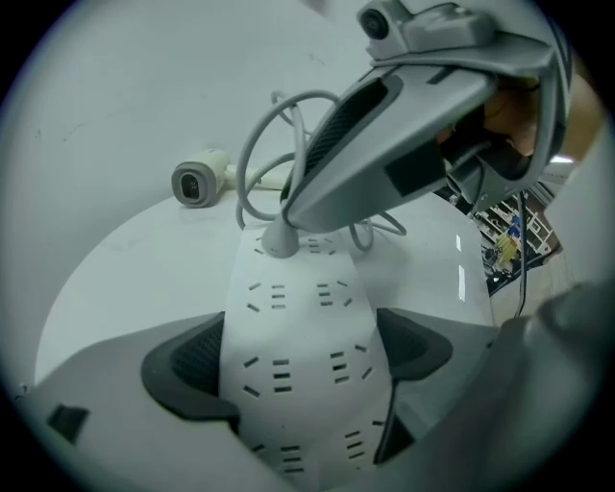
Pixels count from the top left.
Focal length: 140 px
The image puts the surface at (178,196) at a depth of 17.0 centimeters.
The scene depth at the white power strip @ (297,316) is 8.0 centimeters.
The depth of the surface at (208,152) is 19.9 centimeters.
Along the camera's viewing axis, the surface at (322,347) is 6.8 centimeters out.
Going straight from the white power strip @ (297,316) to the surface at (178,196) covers 23.9 centimeters.
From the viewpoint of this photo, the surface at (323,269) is 10.4 centimeters away.
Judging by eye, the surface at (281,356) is 6.3 centimeters from the camera.
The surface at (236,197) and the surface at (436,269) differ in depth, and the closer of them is the surface at (436,269).
